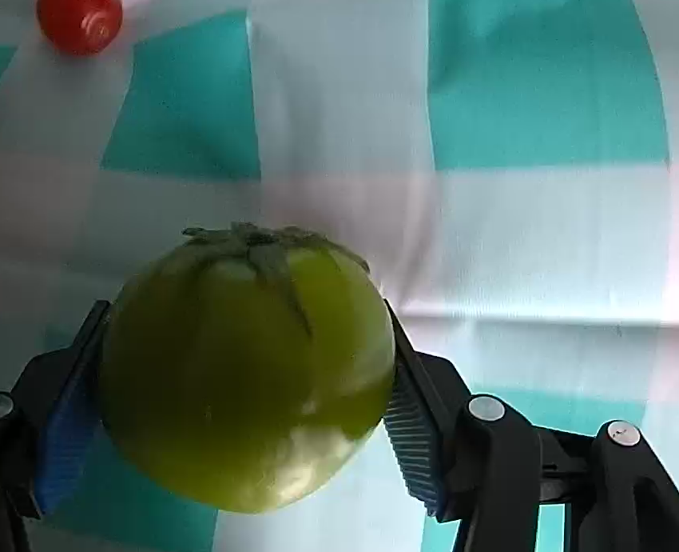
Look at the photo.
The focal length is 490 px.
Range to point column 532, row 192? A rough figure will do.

That's 4 inches.

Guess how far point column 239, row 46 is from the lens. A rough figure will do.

Close to 6 inches.

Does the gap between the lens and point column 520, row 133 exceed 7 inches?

no

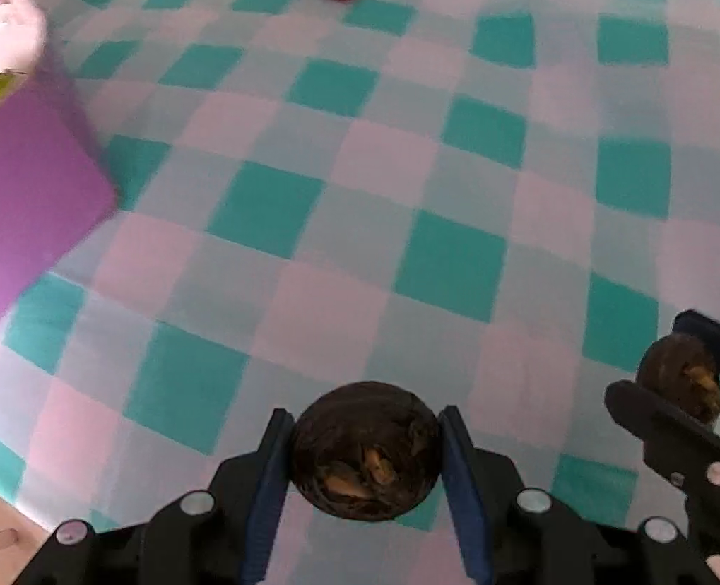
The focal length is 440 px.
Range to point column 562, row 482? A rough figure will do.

That's 7 inches.

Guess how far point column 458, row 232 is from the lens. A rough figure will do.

Close to 9 inches.

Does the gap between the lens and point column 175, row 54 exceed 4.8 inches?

yes

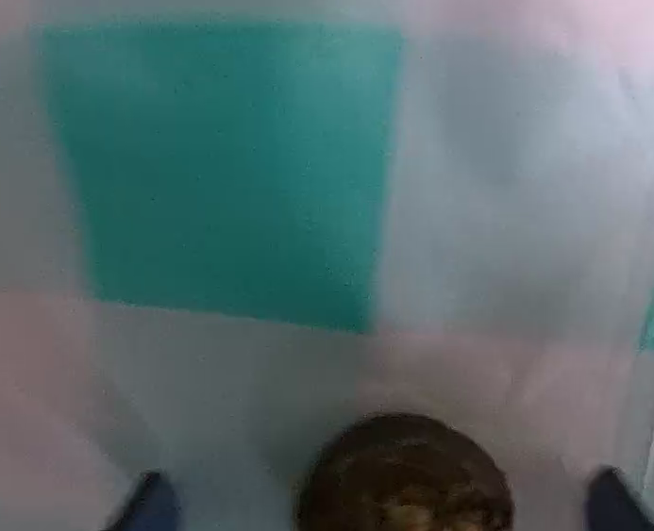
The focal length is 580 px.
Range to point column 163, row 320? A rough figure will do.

That's 4 inches.

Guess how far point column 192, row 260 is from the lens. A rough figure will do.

Close to 4 inches.

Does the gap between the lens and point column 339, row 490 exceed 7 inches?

no

